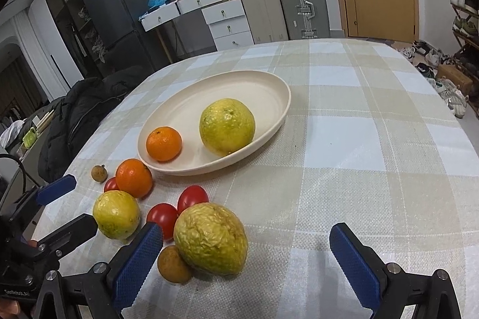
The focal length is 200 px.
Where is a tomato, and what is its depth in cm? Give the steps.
Position in the image: (193, 194)
Endpoints: (177, 203), (205, 191)
Apparent size = sqrt((205 - 177)**2 + (203 - 191)**2) = 30 px
True size ~ 2.5 cm
Depth = focal length * true size / apparent size = 200 * 2.5 / 30 = 16.7 cm
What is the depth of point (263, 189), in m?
0.173
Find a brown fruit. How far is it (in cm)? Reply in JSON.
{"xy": [173, 269], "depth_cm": 12.1}
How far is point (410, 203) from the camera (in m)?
0.124
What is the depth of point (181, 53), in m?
2.647
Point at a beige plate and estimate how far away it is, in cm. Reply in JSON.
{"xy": [263, 92], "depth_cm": 26.2}
